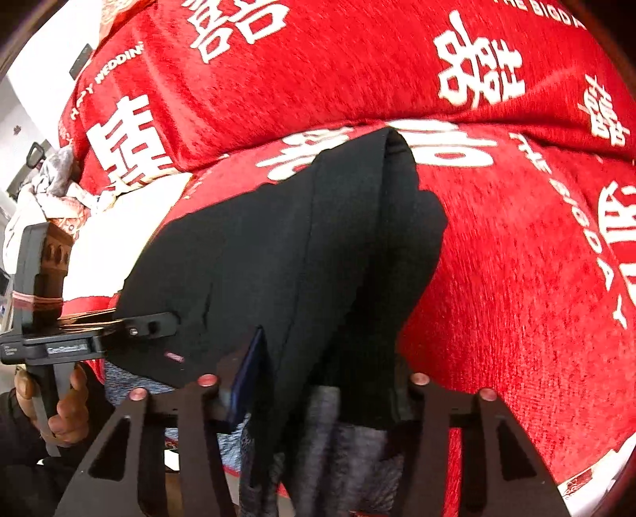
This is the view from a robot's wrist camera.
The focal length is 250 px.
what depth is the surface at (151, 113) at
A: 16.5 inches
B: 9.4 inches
A
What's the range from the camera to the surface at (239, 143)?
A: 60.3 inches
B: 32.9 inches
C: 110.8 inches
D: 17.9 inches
D
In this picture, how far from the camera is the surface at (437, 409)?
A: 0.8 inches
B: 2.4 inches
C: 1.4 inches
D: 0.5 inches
B
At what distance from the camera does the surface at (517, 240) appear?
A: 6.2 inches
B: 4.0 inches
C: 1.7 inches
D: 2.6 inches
A
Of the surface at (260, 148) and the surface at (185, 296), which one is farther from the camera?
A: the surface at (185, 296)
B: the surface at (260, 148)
B
